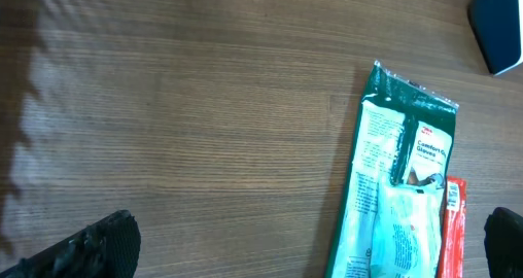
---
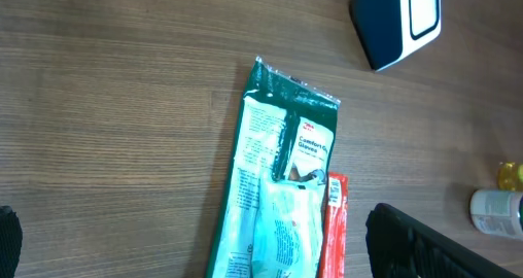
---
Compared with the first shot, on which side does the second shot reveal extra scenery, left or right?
Right
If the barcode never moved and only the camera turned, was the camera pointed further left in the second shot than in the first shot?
No
